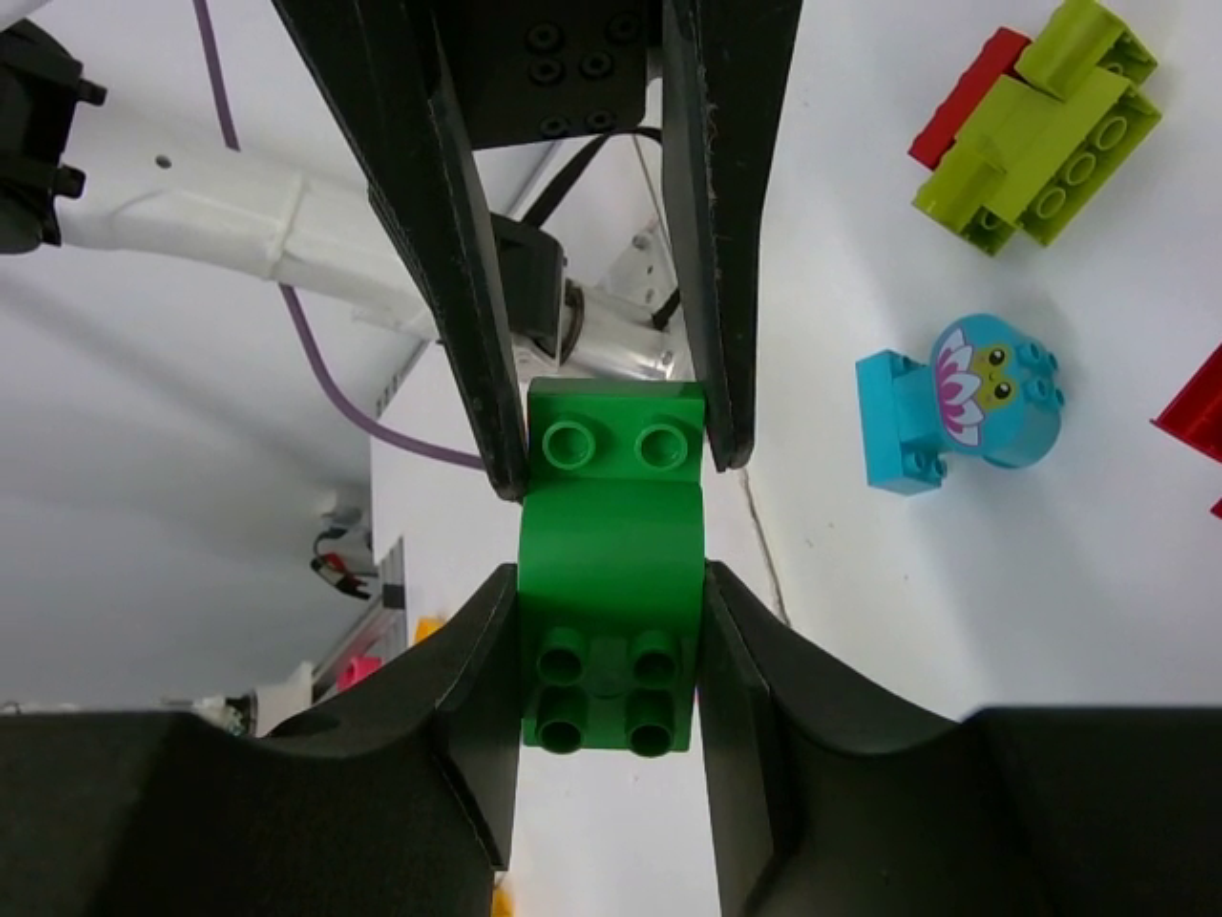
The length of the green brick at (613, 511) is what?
6.5 centimeters
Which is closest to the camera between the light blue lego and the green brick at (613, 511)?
The green brick
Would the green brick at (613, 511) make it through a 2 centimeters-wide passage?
Nope
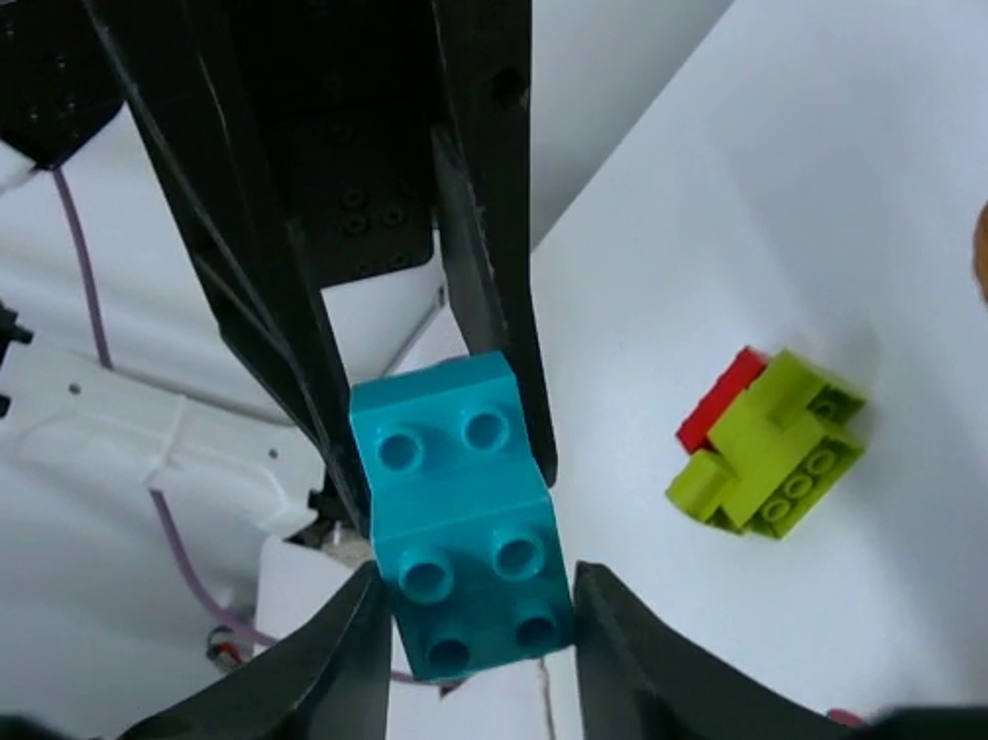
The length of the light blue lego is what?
5.6 centimeters
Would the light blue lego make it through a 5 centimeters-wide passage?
Yep
